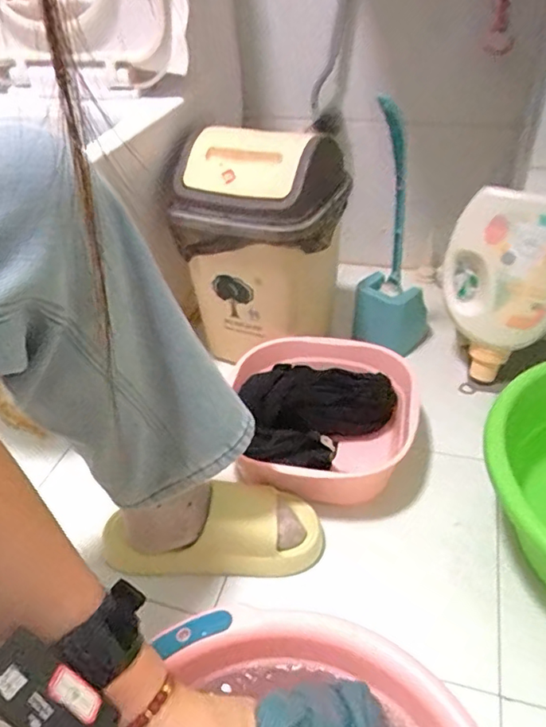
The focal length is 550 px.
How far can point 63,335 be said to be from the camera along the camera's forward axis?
0.411 m

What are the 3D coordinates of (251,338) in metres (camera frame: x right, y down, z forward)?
(-0.035, -0.040, 0.878)

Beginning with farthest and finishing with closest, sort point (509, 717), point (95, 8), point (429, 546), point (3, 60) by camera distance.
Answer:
point (3, 60) > point (95, 8) > point (429, 546) > point (509, 717)

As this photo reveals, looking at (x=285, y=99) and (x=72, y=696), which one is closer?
(x=72, y=696)

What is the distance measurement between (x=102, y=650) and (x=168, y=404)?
0.818ft

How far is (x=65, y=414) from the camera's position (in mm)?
487

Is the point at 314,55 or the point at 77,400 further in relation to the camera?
the point at 314,55

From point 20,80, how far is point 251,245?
47.1 cm

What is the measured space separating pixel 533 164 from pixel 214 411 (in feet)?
2.091

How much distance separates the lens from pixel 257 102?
3.764ft

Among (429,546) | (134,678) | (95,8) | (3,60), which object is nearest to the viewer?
(134,678)

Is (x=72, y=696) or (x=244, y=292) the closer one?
(x=72, y=696)

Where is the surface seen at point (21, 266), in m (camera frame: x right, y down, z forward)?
(-0.163, -0.063, 0.359)

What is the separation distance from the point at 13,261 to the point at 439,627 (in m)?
0.556

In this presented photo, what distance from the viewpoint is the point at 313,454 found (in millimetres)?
662

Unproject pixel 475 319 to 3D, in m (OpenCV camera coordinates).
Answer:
(0.299, -0.065, 0.817)

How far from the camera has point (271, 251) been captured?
2.447 feet

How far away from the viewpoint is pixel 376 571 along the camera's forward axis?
662 millimetres

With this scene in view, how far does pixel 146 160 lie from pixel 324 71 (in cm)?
39.8

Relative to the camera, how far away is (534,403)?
0.735 m

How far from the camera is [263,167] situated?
2.428 ft

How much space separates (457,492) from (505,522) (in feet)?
0.295

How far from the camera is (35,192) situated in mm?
358
